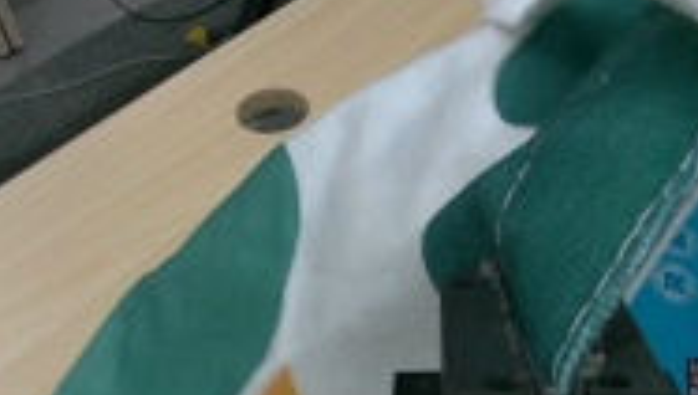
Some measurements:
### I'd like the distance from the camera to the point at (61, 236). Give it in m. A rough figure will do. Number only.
0.50

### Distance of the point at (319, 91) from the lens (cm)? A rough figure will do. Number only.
60

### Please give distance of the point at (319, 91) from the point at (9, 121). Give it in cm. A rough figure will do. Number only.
128

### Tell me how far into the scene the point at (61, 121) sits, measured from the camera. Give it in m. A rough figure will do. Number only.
1.70

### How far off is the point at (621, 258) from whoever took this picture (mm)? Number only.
88

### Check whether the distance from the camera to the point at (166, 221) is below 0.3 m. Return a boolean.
False

